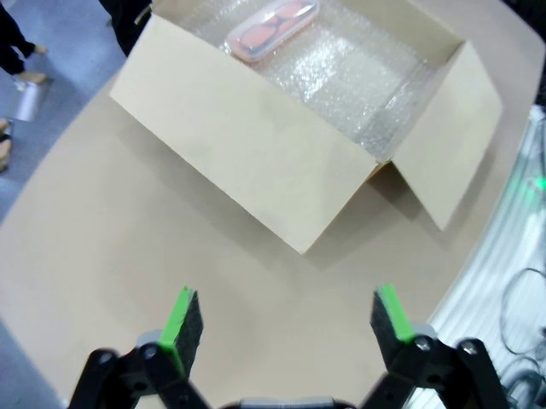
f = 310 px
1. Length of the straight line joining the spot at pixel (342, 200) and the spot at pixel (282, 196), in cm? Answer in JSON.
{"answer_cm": 6.3}
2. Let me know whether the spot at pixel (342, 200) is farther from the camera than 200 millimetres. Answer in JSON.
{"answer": true}
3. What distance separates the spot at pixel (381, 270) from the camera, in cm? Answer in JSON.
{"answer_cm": 37.6}
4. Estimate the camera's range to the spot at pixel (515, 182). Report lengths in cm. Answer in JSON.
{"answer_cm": 53.1}
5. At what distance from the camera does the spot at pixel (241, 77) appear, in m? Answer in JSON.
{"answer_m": 0.316}
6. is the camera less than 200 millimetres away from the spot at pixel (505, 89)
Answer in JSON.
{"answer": false}
